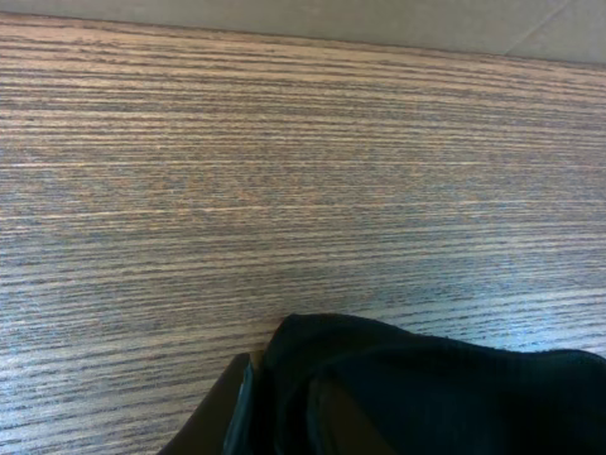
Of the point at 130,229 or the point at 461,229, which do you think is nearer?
the point at 130,229

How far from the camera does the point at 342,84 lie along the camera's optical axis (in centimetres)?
14.4

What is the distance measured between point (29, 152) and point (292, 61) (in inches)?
3.41

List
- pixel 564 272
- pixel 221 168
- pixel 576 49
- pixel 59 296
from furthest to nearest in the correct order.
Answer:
pixel 576 49 → pixel 564 272 → pixel 221 168 → pixel 59 296

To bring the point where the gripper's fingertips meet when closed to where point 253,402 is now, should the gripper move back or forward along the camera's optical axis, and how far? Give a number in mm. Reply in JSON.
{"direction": "back", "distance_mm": 26}

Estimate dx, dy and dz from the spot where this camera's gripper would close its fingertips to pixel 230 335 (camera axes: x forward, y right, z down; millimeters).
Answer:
(13, -14, -5)

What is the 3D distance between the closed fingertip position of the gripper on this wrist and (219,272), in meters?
0.033

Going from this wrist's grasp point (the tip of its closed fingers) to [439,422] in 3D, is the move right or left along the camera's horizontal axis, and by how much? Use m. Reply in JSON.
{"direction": "right", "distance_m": 0.044}

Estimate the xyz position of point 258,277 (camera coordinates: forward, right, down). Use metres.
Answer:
(0.115, -0.013, 0.014)

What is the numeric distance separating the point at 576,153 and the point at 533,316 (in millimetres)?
73

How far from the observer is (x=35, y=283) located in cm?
9.9

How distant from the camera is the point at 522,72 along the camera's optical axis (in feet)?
0.565

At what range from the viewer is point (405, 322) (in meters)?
0.124

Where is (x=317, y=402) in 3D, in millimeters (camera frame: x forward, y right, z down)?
(67, 2, 29)

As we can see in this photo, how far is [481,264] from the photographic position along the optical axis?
0.138 meters

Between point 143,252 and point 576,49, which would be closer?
point 143,252

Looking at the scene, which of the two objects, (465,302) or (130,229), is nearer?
(130,229)

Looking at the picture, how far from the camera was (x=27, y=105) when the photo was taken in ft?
0.365

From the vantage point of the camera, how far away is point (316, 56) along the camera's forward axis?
0.145 meters

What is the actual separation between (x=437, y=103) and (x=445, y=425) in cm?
10.9

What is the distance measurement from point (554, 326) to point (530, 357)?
0.74 inches

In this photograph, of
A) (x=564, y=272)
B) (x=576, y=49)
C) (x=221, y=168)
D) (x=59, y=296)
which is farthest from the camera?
(x=576, y=49)

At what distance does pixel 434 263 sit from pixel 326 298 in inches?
1.53

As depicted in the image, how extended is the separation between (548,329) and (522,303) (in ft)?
0.039

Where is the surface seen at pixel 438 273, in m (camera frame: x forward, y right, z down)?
(0.132, 0.043, 0.015)

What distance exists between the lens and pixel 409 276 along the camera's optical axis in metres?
0.129

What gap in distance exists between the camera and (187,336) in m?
0.105
